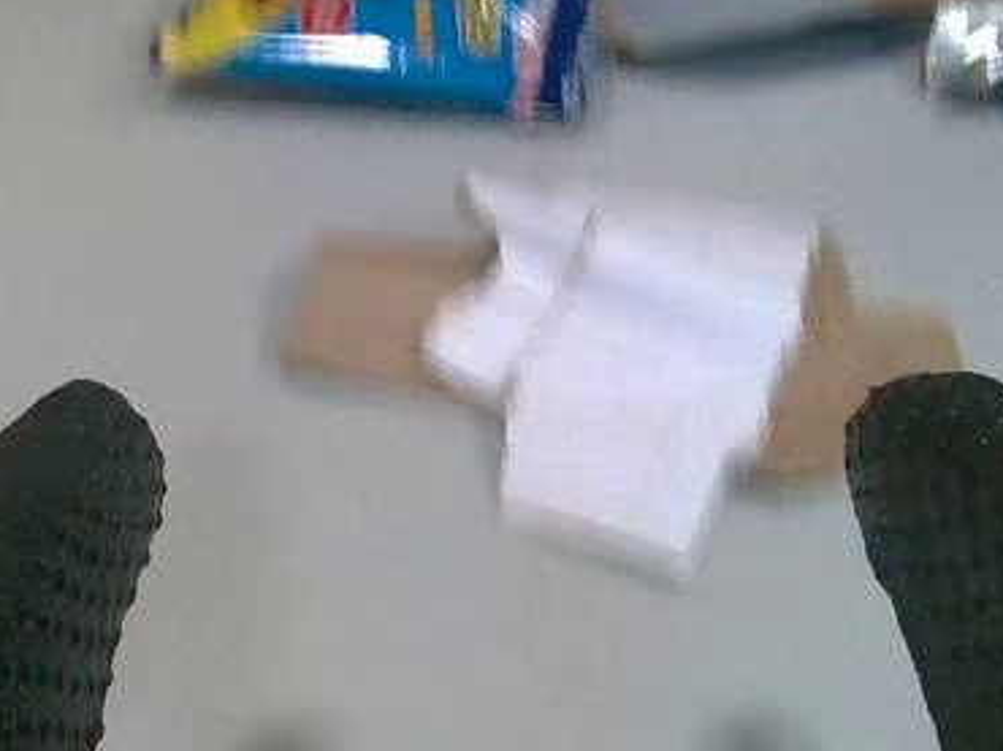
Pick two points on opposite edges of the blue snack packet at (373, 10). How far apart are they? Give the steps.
Actual span ≈ 13.8 cm
Opposite edges: (177, 10), (586, 10)
Span in pixels = 586 - 177 = 409 px
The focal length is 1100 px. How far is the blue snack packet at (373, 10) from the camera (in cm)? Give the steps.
Distance = focal length * actual span / span in pixels = 1100 * 13.8 / 409 = 37.1 cm
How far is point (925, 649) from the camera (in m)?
0.088
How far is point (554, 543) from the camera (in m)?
0.224
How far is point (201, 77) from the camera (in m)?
0.358
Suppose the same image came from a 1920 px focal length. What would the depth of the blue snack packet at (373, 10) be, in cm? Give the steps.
Distance = focal length * actual span / span in pixels = 1920 * 13.8 / 409 = 64.8 cm
